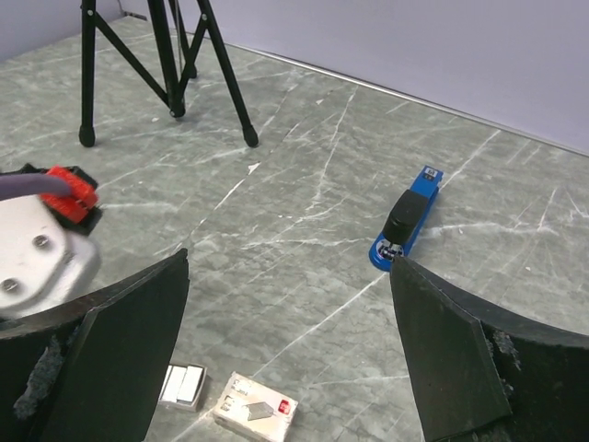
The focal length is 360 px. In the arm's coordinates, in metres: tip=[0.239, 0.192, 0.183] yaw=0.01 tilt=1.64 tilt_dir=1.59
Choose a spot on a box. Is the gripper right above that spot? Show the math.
Box: at (250, 409)
Spot straight below the gripper: (285, 394)
Offset right in the image ≈ -0.024 m
Offset up in the image ≈ -0.011 m
Image right, in the arm's axes = (cos(yaw), sin(yaw)) = (cos(0.01), sin(0.01)) = (1.000, 0.010)
Image up, in the arm's axes = (-sin(yaw), cos(yaw)) = (-0.010, 1.000)
Move = offset right * image right + offset up * image up = -0.024 * (1.000, 0.010) + (-0.011) * (-0.010, 1.000) = (-0.024, -0.011) m
New position = tip + move = (0.239, 0.192) + (-0.024, -0.011) = (0.215, 0.181) m
Distance to move = sqrt((-0.024)^2 + (-0.011)^2) = 0.026 m
Lined up (within 0.02 m)? 0.026 >= 0.02, so no
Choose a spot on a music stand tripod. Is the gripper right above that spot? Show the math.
Music stand tripod: at (172, 97)
Spot straight below the gripper: (285, 394)
Offset right in the image ≈ -0.168 m
Offset up in the image ≈ 0.365 m
Image right, in the arm's axes = (cos(yaw), sin(yaw)) = (cos(0.01), sin(0.01)) = (1.000, 0.010)
Image up, in the arm's axes = (-sin(yaw), cos(yaw)) = (-0.010, 1.000)
Move = offset right * image right + offset up * image up = -0.168 * (1.000, 0.010) + 0.365 * (-0.010, 1.000) = (-0.172, 0.363) m
New position = tip + move = (0.239, 0.192) + (-0.172, 0.363) = (0.067, 0.555) m
Distance to move = sqrt((-0.172)^2 + 0.363^2) = 0.402 m
Lined up (within 0.02 m)? 0.402 >= 0.02, so no
